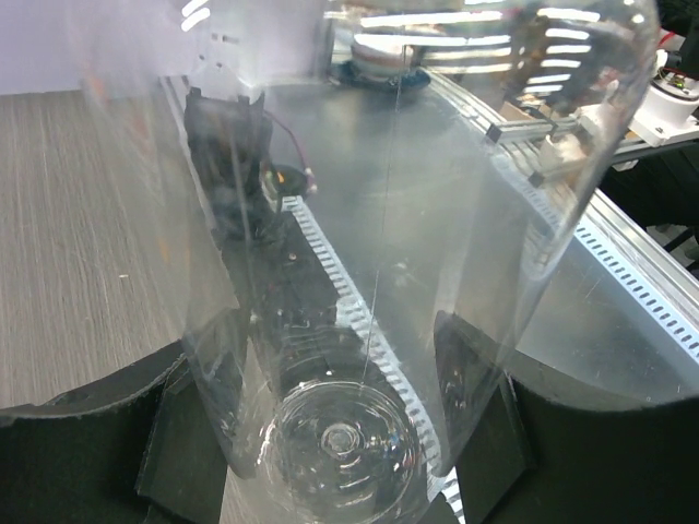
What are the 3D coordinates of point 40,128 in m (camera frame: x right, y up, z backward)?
(-0.404, 0.178, -0.553)

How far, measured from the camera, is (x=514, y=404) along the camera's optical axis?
0.079m

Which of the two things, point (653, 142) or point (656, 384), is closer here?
point (656, 384)

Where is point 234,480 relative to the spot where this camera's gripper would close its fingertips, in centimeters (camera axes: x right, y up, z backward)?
(-8.9, -15.4, -18.9)

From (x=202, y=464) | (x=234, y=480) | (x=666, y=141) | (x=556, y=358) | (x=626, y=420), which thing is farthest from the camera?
(x=666, y=141)

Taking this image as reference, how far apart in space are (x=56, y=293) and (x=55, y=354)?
2.67 inches

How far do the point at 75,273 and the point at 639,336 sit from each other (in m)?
0.633

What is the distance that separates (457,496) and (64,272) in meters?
0.426

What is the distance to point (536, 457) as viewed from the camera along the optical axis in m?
0.070

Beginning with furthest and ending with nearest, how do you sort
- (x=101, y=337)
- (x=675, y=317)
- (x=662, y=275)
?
1. (x=662, y=275)
2. (x=675, y=317)
3. (x=101, y=337)

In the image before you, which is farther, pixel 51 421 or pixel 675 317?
pixel 675 317

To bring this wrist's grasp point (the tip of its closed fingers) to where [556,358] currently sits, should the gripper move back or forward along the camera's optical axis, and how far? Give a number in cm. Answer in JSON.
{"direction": "forward", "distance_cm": 31.8}

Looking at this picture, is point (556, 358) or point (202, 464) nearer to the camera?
point (202, 464)

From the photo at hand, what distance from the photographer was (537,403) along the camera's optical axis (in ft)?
0.231

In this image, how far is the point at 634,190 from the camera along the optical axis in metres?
0.987

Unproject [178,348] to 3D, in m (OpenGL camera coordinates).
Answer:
(-0.043, -0.021, -0.107)

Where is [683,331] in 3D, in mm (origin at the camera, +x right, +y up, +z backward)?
(410, -82, -523)

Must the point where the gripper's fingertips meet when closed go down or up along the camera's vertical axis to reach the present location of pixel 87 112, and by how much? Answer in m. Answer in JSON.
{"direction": "up", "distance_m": 0.229}

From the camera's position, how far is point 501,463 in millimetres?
85

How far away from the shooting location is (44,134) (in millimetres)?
545

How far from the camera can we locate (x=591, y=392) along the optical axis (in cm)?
7.7

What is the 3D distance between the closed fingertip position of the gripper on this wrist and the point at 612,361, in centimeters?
45.3

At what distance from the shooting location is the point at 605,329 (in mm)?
507

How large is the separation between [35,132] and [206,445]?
24.18 inches

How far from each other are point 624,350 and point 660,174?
67.8cm

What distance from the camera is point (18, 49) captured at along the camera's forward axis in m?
0.565

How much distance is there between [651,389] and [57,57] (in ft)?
2.825
